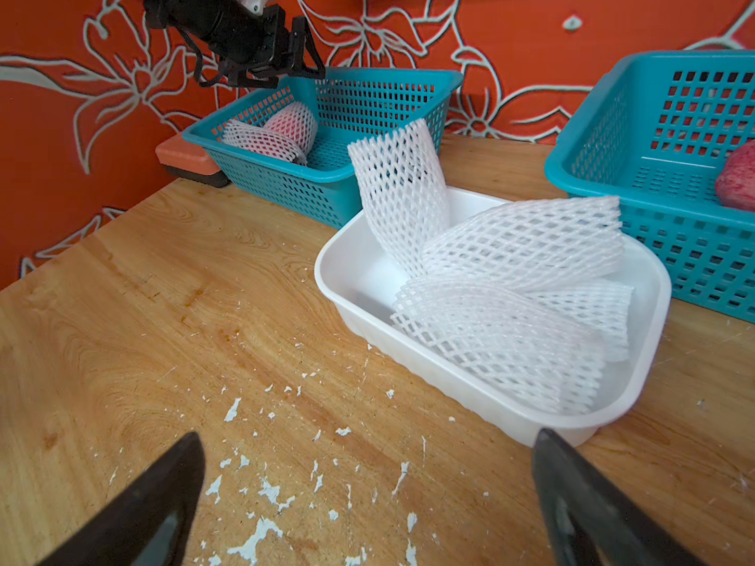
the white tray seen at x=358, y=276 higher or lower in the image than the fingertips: Higher.
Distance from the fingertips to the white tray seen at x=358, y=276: 0.27 m.
